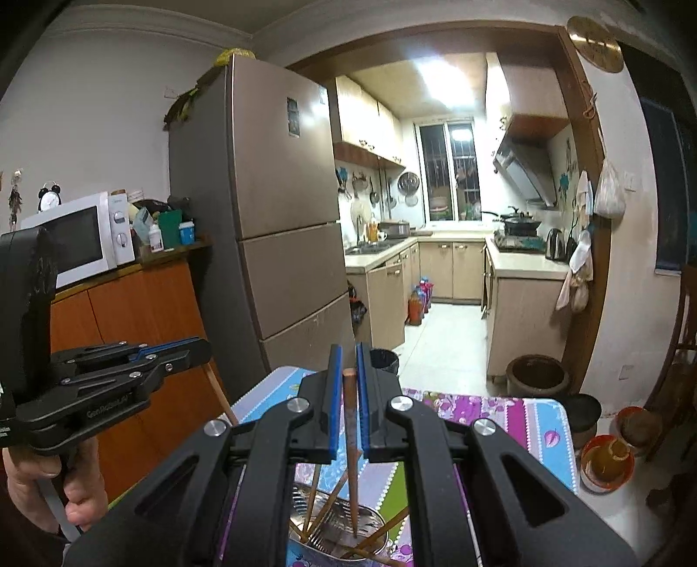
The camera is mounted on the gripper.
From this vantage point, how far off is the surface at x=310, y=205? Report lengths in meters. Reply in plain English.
It's about 1.04 meters away.
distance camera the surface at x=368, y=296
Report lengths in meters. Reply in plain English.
It's 1.76 meters away.
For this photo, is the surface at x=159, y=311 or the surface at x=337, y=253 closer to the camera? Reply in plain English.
Looks like the surface at x=159, y=311.
